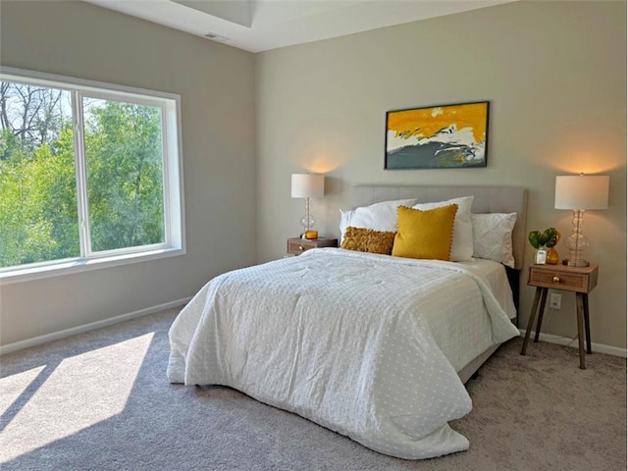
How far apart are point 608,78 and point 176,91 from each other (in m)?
3.56

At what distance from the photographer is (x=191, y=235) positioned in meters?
4.59

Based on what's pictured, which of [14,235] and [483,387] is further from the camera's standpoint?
[14,235]

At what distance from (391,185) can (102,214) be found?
258 centimetres

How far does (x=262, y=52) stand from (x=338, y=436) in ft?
13.6

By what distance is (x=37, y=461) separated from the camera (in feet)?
6.69

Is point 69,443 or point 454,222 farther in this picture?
point 454,222

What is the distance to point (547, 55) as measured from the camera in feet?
11.1

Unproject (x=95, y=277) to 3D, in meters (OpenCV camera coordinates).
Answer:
(-1.83, 0.35, 3.79)

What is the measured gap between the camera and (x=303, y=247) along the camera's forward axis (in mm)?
4406

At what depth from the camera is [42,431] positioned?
228 centimetres

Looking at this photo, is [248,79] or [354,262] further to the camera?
[248,79]

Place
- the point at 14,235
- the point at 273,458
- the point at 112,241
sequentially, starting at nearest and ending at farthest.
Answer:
the point at 273,458 → the point at 14,235 → the point at 112,241

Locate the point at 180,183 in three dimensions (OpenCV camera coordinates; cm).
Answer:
(-130, -51, 441)

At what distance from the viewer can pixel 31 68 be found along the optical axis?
129 inches

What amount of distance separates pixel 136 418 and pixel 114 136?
256 centimetres

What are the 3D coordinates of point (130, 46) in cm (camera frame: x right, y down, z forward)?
(-157, -162, 388)

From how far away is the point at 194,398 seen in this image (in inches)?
103

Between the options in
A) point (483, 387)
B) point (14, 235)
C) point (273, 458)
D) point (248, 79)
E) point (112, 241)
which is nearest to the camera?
point (273, 458)

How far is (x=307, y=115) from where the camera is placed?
15.6ft

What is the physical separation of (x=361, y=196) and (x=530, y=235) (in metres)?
1.58

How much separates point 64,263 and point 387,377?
114 inches

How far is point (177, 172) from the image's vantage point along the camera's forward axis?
4.39m
